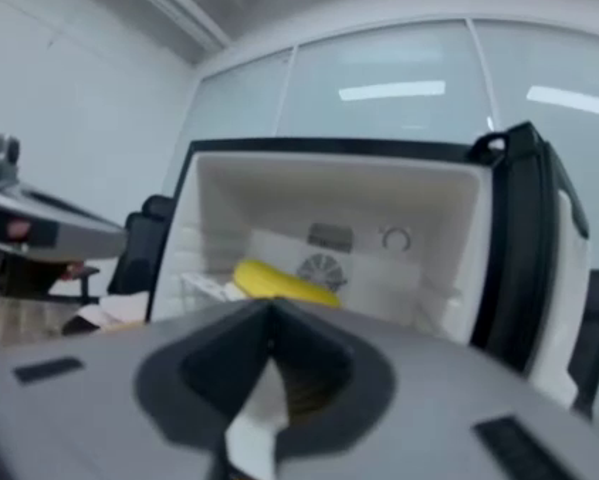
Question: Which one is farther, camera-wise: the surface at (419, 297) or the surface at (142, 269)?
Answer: The surface at (142, 269) lies farther out.

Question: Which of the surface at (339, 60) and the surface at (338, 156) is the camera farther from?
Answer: The surface at (339, 60), I'd say.

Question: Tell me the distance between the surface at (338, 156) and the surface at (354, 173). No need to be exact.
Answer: approx 32 mm

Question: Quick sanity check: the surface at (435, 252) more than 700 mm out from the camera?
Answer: nope

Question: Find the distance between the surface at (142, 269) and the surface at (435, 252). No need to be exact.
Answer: approx 1359 mm

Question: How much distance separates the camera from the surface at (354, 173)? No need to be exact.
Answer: Close to 228 mm.

